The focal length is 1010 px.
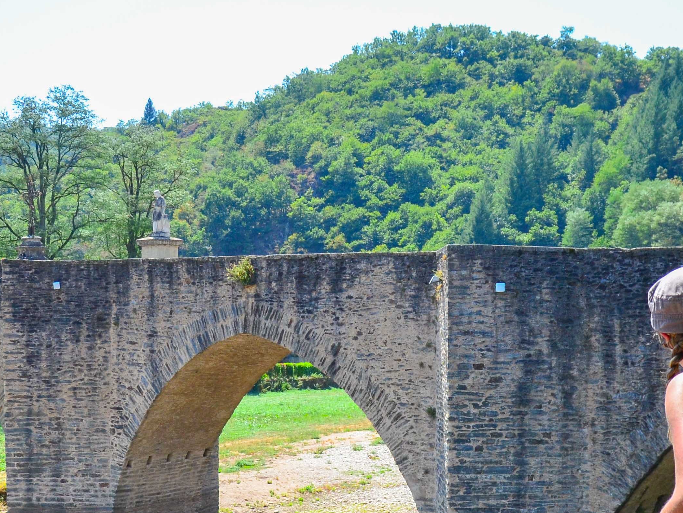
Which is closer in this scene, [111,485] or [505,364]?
[505,364]

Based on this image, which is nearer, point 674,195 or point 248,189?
point 674,195

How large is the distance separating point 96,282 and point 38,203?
24.4 m

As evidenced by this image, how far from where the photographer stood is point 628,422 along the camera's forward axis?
11.2 metres

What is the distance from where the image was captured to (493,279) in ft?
38.3

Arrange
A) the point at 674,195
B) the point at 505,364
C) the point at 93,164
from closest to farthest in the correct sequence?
1. the point at 505,364
2. the point at 93,164
3. the point at 674,195

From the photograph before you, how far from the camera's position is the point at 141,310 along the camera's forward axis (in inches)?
604

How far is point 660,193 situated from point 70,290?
49.6m

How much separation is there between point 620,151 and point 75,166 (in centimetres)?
4670

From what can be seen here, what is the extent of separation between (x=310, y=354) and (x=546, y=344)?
3431mm

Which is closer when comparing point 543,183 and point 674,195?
point 674,195

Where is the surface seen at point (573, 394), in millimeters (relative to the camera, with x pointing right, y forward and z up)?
(2601, 11465, -1544)

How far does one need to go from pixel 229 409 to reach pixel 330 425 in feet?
45.6

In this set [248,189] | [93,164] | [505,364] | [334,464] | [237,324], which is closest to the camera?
[505,364]

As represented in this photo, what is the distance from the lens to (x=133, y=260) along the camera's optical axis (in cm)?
1540

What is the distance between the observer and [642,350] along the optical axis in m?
11.2

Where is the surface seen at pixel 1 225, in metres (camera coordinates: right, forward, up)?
(-13.16, 38.21, 1.22)

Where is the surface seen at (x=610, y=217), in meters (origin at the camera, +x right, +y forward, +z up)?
(17.01, 65.13, 2.47)

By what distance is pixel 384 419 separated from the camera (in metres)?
13.2

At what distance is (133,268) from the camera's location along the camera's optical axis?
50.6 feet

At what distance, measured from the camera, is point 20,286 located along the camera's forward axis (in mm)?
15919

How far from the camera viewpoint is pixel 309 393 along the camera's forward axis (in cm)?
4039

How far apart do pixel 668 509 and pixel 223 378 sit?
14223 millimetres
